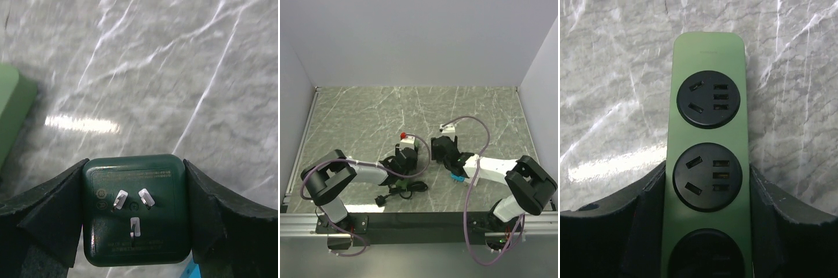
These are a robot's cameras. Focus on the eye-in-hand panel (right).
the green power strip at (709,52) depth along approach from the fingertips = 0.05 m.
